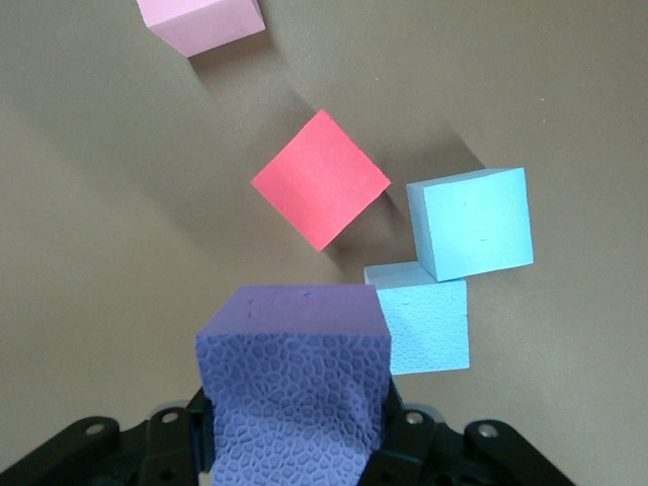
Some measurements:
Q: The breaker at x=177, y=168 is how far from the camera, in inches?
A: Not found
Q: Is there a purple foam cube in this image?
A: Yes
